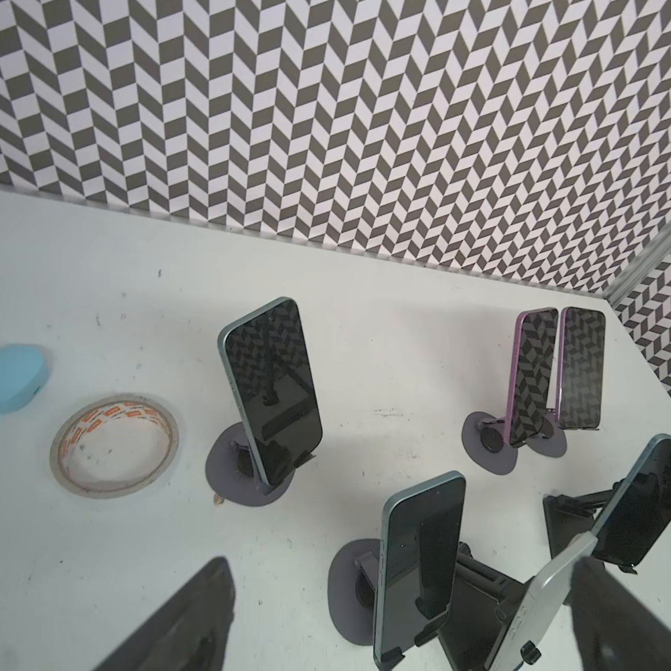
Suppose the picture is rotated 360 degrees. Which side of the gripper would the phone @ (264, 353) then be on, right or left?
Left
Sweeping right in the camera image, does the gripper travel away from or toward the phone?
Away from
